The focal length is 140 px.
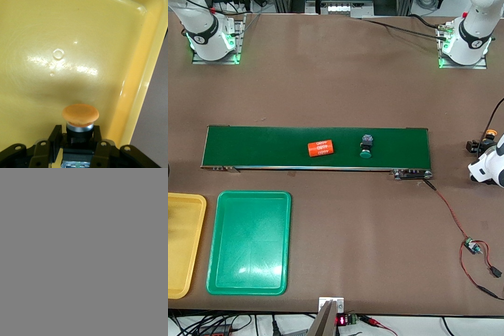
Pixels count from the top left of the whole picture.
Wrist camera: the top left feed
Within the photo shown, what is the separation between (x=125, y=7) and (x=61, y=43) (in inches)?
4.47

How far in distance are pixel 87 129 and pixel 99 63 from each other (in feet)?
0.344

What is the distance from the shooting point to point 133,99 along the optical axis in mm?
193

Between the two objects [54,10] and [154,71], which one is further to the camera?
[154,71]

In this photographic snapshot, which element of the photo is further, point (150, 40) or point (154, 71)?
point (154, 71)

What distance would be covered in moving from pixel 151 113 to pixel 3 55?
24.3 centimetres

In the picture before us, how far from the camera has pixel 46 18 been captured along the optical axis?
0.636 ft

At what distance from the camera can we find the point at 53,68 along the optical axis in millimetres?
198

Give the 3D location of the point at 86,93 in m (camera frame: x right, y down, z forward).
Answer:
(0.003, 0.014, 0.205)

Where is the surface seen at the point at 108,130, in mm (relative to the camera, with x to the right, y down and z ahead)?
(38, 72, 210)

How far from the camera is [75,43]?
0.656 feet

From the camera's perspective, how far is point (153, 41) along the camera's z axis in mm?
187

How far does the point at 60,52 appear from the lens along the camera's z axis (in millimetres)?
198

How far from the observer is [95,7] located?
200mm

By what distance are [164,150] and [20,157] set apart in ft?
0.756

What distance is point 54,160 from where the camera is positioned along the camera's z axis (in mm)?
127

